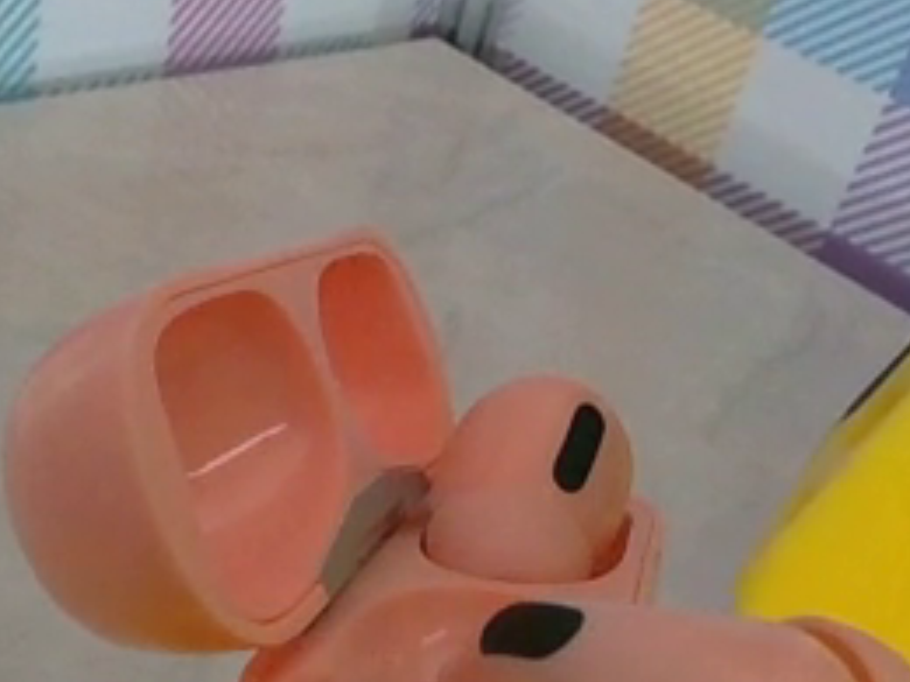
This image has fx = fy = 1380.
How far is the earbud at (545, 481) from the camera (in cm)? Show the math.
True size ≈ 1.4 cm
Edge pixels: (436, 465), (626, 493)
Size in pixels = √((626 - 436)² + (493 - 465)²) = 192 px
Distance from the camera = focal length · true size / size in pixels = 1380 · 1.4 / 192 = 10.1 cm
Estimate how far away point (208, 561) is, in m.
0.070
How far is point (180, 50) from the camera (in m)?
0.796
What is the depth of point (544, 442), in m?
0.102
